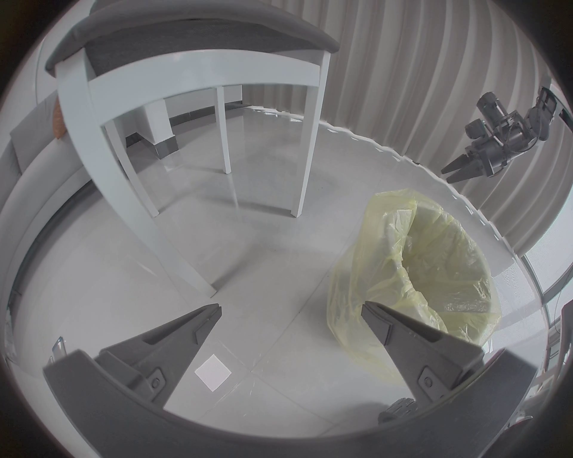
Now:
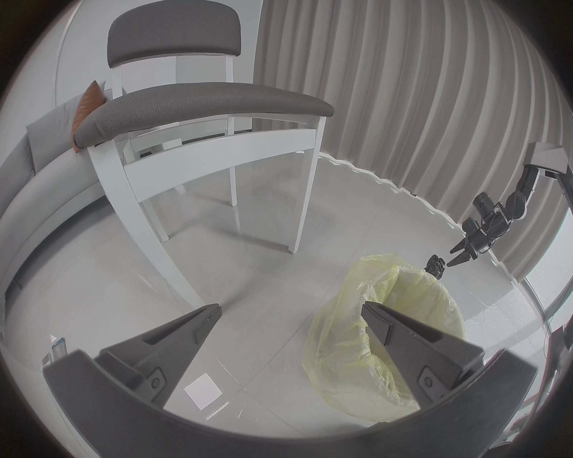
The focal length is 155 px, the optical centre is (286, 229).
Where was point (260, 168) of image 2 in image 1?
[254, 136]
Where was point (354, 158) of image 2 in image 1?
[353, 125]
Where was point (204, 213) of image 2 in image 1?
[196, 183]
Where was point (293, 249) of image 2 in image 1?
[296, 213]
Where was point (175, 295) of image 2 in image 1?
[168, 272]
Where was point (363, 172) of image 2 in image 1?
[363, 140]
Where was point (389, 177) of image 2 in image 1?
[391, 145]
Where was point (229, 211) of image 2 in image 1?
[222, 179]
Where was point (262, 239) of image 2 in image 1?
[261, 204]
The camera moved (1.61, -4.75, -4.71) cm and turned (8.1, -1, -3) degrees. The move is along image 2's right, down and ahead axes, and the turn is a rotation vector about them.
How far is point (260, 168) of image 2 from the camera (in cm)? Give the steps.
Same point in image 1: (254, 136)
Lens distortion: too large to triangulate
Estimated depth ~ 96.0 cm
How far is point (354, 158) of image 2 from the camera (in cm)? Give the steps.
Same point in image 1: (353, 125)
Lens distortion: too large to triangulate
Estimated depth ~ 114.0 cm
